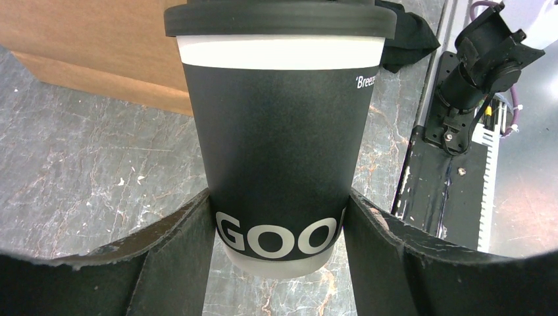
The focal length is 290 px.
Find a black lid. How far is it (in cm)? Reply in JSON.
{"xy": [351, 18], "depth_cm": 7.9}
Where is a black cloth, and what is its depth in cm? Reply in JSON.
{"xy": [413, 44], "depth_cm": 46.5}
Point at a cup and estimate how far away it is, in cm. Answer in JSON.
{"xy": [279, 57], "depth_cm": 8.2}
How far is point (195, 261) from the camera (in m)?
0.102
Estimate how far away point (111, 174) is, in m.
0.383
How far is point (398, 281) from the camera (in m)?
0.074
